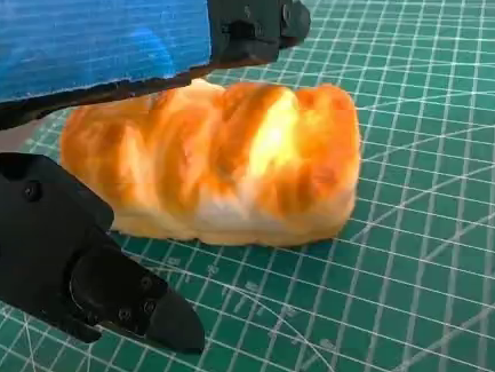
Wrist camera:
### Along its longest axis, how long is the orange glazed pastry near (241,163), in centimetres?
10.4 centimetres end to end.

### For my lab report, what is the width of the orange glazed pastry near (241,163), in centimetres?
Maybe 5.8 centimetres.

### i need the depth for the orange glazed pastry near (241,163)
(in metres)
Around 0.142 metres.

